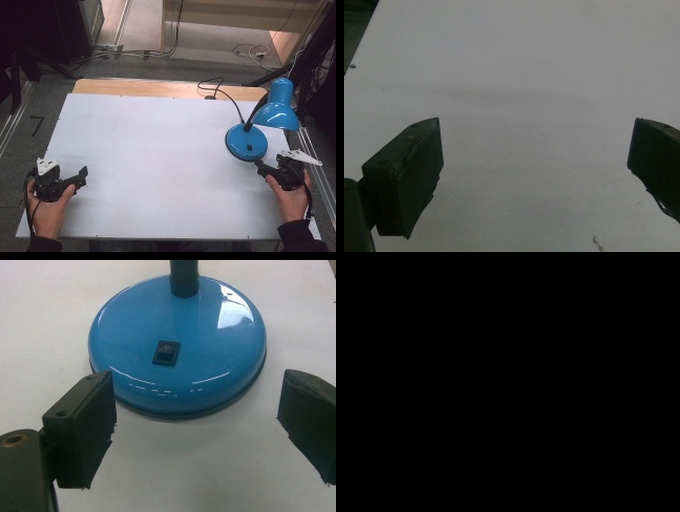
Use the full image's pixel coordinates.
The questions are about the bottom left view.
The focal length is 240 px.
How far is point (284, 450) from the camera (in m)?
0.150
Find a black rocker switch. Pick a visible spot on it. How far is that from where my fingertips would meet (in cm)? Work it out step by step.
Where the fingertips would meet: pixel (199, 406), depth ~ 11.2 cm
Black rocker switch: pixel (166, 353), depth ~ 16.4 cm
Ahead = object depth - fingertip depth = 16.4 - 11.2 = 5.2 cm
Right of the fingertips ~ -1.9 cm
Down from the fingertips ~ -3.2 cm
Distance = sqrt(ahead**2 + right**2 + down**2) = sqrt(5.2**2 + (-1.9)**2 + (-3.2)**2) = 6.4 cm
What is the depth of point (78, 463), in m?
0.072
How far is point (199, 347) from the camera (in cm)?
16.9
